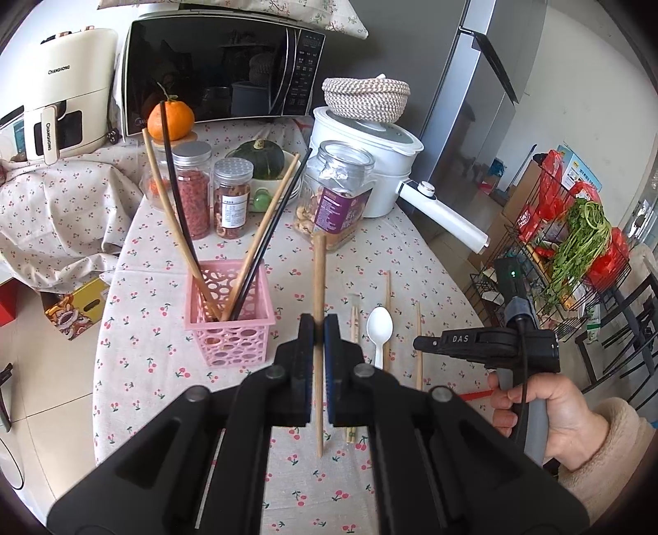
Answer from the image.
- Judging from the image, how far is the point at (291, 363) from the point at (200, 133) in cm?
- The point at (291, 363) and the point at (200, 133) are 57.4 cm apart.
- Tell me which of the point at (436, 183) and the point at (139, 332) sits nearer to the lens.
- The point at (436, 183) and the point at (139, 332) differ in depth, and the closer of them is the point at (139, 332).
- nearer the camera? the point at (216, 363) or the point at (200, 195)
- Of the two, the point at (216, 363) and the point at (200, 195), the one nearest the camera is the point at (216, 363).
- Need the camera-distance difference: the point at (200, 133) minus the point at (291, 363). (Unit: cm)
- Seen from the camera, the point at (200, 133) lies further off than the point at (291, 363) by about 39.8 cm.
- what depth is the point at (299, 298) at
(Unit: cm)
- The camera depth at the point at (299, 298) is 34.6 cm.
